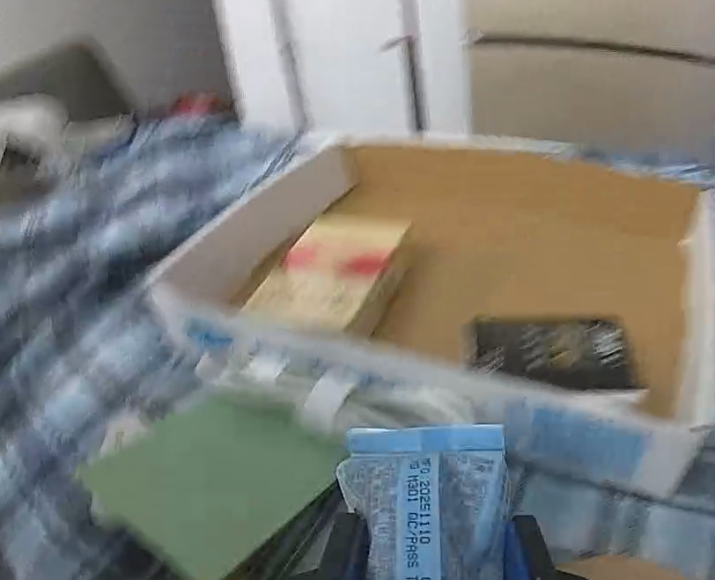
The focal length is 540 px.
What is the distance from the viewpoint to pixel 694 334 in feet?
0.642

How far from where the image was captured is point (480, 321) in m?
0.218

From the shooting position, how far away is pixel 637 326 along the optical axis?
9.02 inches

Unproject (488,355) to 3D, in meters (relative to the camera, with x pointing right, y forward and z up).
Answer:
(0.049, 0.197, -0.024)

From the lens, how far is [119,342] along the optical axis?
290 mm

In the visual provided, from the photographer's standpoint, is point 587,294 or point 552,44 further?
point 552,44

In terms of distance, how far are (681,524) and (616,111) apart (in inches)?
39.65

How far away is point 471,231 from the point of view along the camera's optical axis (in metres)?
0.313

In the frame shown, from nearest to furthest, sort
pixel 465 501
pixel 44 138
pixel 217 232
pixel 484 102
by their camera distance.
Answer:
1. pixel 465 501
2. pixel 217 232
3. pixel 44 138
4. pixel 484 102

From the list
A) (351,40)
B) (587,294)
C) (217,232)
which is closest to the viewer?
(587,294)

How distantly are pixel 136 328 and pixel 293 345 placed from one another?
0.452ft

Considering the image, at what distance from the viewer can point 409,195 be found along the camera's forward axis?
1.185ft

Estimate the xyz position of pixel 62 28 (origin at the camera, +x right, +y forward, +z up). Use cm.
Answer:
(-157.3, 231.0, 143.9)

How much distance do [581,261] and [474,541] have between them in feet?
0.688

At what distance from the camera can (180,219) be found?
0.368 meters

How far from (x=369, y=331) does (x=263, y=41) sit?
1.729 m

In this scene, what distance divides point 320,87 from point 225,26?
16.87 inches

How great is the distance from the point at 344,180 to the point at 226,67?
3.476 meters

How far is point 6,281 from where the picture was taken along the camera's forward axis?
0.354m

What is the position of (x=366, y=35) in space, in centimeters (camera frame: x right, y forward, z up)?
(0.6, 157.4, 80.6)

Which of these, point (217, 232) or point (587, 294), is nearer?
point (587, 294)

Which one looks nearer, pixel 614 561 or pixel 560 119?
pixel 614 561

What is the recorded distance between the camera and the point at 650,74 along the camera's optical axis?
34.71 inches
